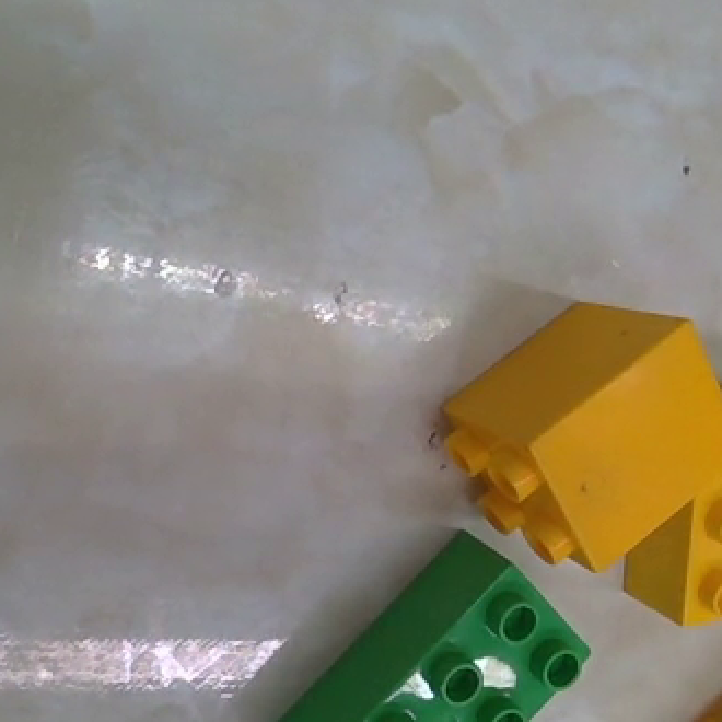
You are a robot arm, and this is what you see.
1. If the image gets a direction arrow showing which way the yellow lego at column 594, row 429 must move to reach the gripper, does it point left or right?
left
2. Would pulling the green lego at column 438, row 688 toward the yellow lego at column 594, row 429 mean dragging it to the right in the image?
yes
